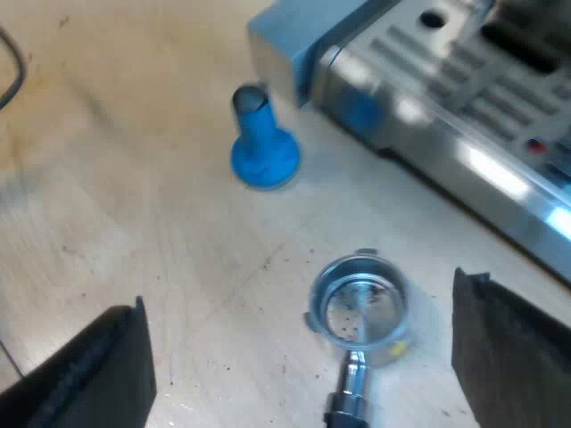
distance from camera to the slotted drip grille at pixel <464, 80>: 14.0 in
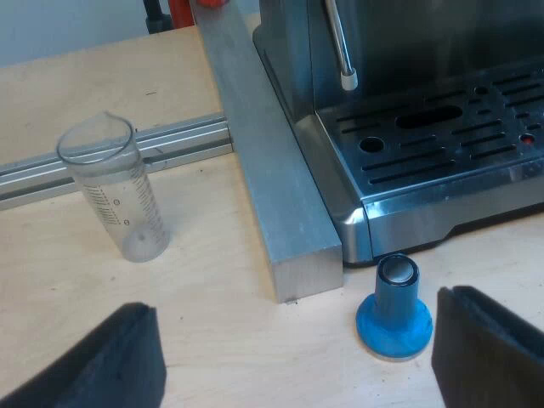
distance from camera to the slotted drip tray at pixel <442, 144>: 15.6 in
